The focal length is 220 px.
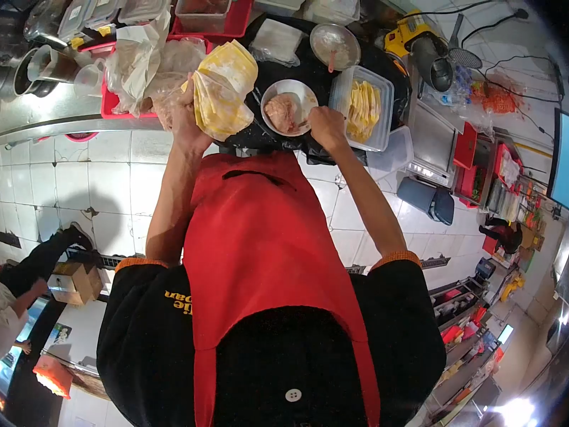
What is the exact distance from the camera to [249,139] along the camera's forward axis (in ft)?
2.008

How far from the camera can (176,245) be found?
373 mm

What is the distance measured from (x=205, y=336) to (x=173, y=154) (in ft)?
0.937

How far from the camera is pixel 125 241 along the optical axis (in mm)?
1378

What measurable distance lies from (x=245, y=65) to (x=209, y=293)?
0.322 meters

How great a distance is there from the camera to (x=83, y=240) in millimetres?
1251

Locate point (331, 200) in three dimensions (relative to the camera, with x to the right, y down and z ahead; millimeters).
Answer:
(390, -109, 1793)

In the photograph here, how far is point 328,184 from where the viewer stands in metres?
1.755

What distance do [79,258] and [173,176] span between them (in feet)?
5.773

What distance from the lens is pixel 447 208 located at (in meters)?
1.496

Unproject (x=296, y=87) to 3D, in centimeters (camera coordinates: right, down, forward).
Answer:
(4.2, -38.2, 58.6)

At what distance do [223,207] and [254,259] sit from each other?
0.472 feet

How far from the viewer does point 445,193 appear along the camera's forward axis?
1501 millimetres

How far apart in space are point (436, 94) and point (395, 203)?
4.739ft

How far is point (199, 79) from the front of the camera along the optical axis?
10.44 inches

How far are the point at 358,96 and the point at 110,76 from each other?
2.198ft

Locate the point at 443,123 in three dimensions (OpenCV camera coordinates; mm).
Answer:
(828, -459, 836)

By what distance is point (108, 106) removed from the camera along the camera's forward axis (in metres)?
0.391
